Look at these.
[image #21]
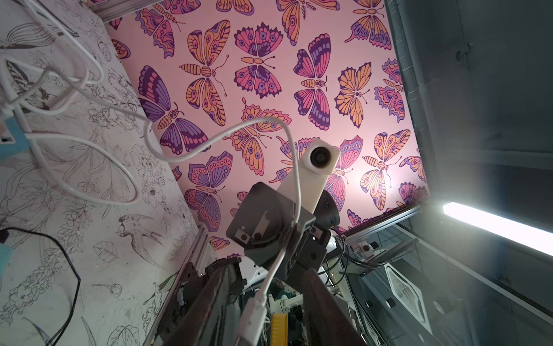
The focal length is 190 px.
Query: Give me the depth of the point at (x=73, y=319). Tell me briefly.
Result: Approximately 24.3 cm.
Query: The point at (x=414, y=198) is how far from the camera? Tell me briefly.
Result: 80.0 cm or so.
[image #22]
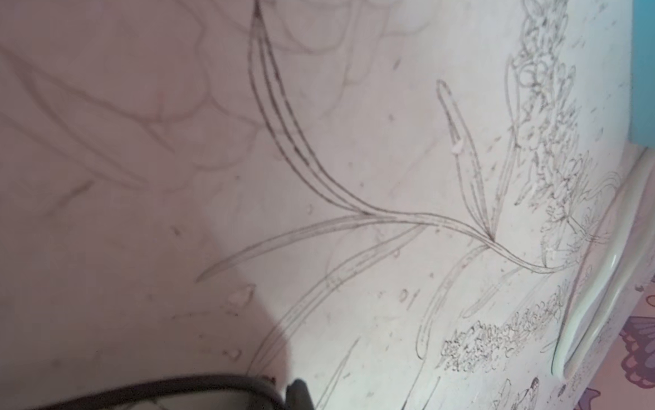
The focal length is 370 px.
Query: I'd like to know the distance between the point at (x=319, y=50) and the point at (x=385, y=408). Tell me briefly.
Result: Approximately 13.2 cm.
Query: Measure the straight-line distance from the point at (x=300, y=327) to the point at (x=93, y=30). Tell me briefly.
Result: ~7.7 cm
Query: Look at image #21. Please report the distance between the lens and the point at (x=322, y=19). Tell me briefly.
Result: About 64.7 cm.
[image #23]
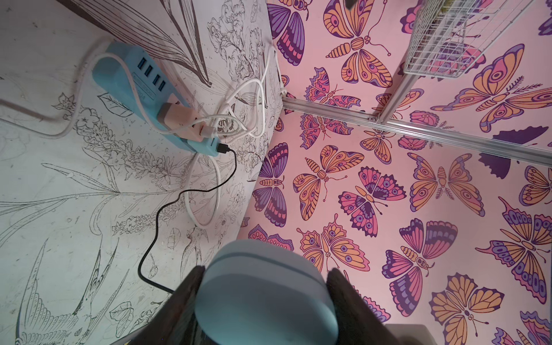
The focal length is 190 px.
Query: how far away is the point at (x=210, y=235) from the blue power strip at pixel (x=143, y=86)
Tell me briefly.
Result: 39.6 cm or so.
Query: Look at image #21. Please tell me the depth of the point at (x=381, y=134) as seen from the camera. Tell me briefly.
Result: Around 73.7 cm.
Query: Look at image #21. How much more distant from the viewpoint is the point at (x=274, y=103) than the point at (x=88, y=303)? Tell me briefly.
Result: My estimate is 41.7 cm.
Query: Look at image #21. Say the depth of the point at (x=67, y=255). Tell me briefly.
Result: Estimated at 26.2 cm.
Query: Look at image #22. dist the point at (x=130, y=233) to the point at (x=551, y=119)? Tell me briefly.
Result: Straight line: 15.2 cm.
